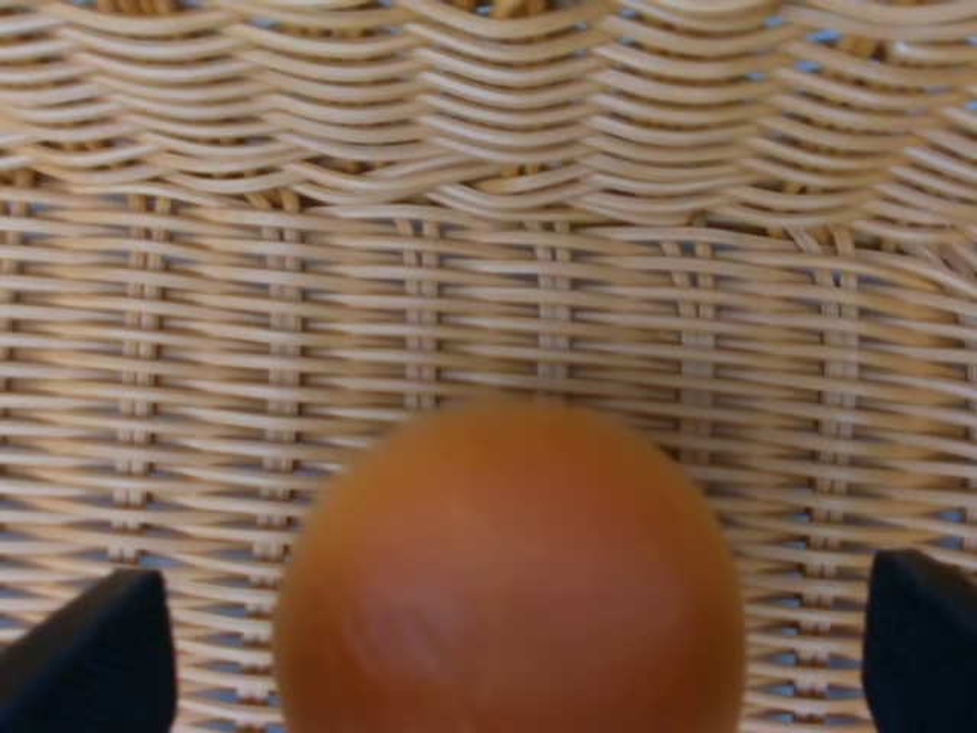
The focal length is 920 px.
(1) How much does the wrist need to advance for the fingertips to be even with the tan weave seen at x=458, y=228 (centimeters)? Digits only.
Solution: 6
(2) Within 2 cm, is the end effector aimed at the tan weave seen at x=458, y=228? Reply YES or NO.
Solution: NO.
